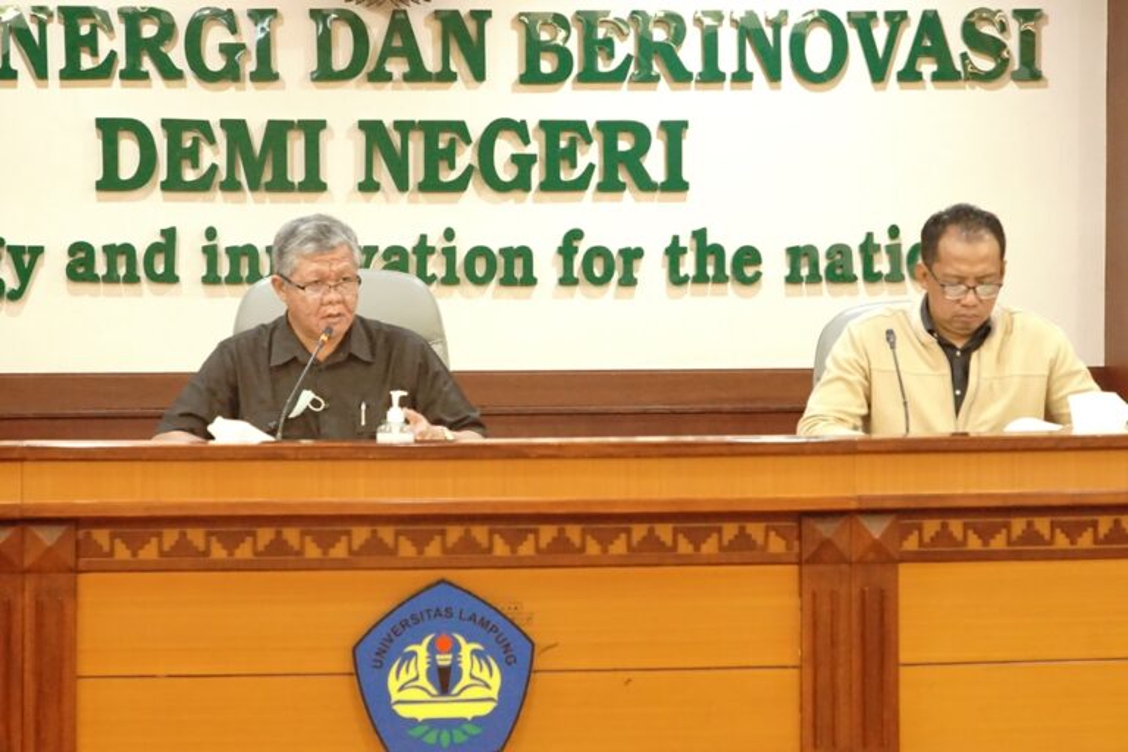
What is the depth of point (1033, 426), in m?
6.004
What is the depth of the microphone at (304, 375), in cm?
602.0
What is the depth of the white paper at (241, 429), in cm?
596.0
